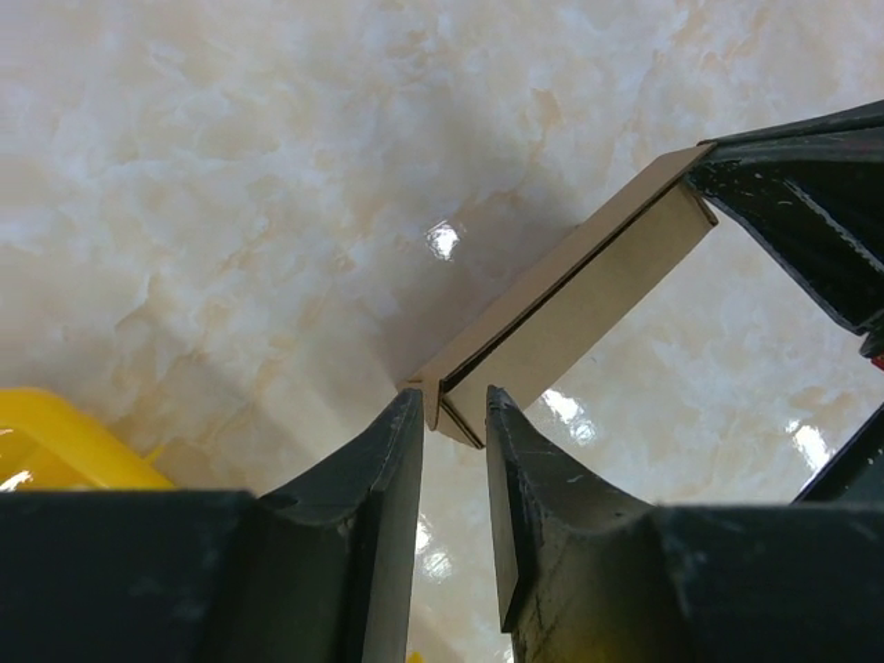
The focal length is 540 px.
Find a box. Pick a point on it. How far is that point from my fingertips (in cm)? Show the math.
Where the fingertips would meet: pixel (452, 402), depth ~ 14.9 cm
Box: pixel (544, 323), depth ~ 18.9 cm
Ahead = object depth - fingertip depth = 18.9 - 14.9 = 4.0 cm
Right of the fingertips ~ 3.3 cm
Down from the fingertips ~ -2.2 cm
Total distance = sqrt(ahead**2 + right**2 + down**2) = sqrt(4.0**2 + 3.3**2 + (-2.2)**2) = 5.6 cm
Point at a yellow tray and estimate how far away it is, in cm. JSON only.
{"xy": [53, 448], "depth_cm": 16.6}
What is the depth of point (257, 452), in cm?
24.1
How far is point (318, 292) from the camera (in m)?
0.25
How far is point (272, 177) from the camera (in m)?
0.24
